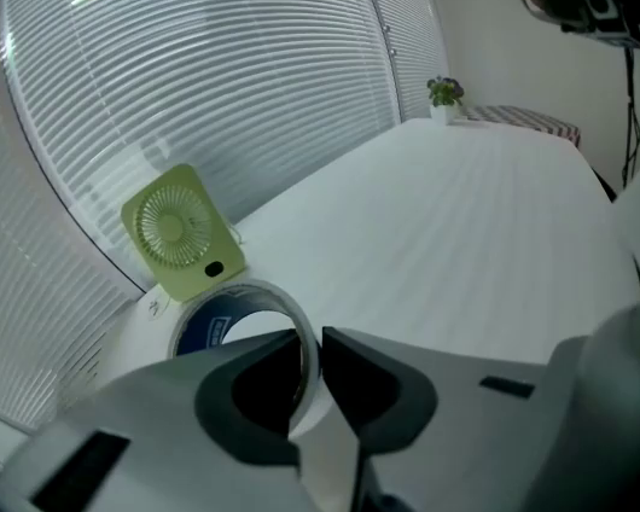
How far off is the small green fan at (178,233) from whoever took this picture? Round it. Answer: about 17 centimetres
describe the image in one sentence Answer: A wrist-camera view of a gripper with dark fingertips at a roll of tape on a white table, with a green fan, a small potted plant and window blinds behind it.
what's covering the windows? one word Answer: Blinds
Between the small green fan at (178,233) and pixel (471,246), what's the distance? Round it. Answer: about 32 centimetres
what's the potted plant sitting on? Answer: It's on the far end of the white table, next to a striped cloth.
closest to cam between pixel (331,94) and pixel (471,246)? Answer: pixel (471,246)
